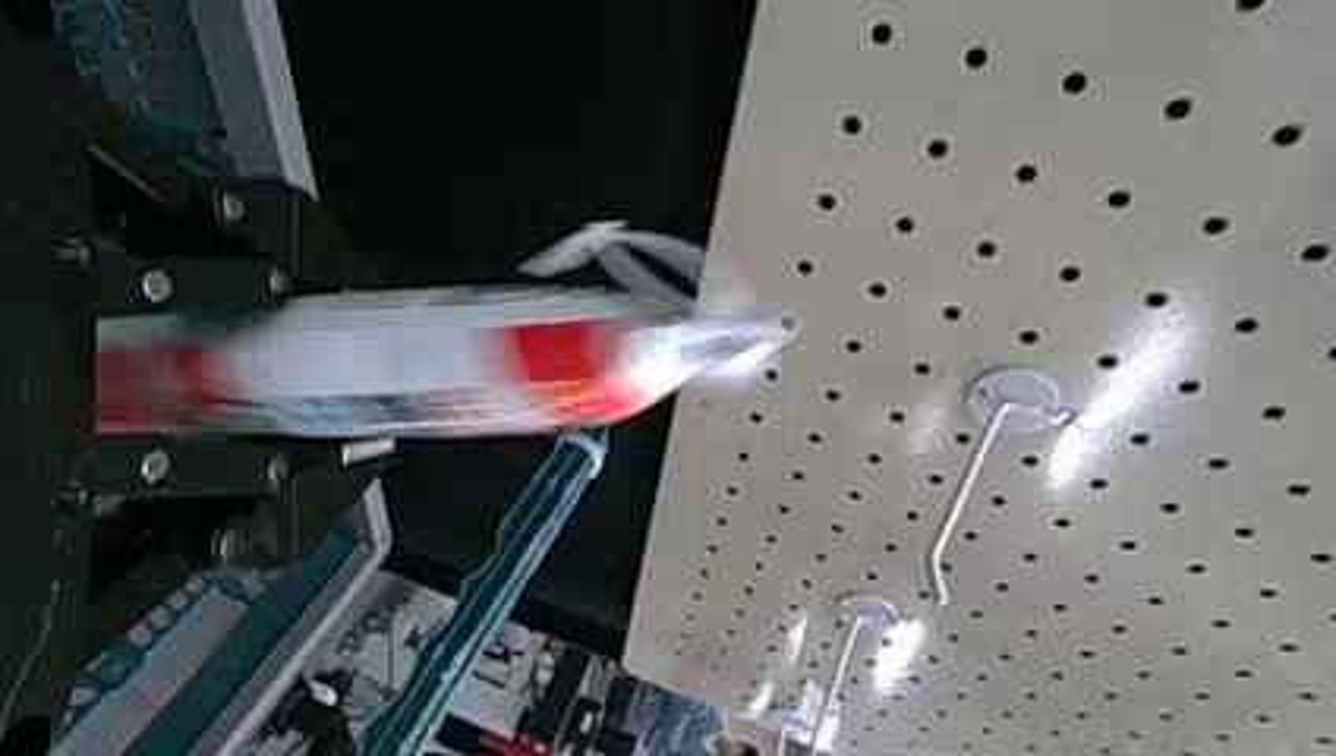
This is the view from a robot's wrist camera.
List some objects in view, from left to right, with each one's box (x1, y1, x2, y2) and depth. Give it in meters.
beige pegboard: [627, 0, 1336, 756], 0.215 m
white metal hook: [769, 680, 822, 756], 0.516 m
white metal hook: [810, 592, 901, 753], 0.397 m
white metal hook: [926, 369, 1074, 608], 0.270 m

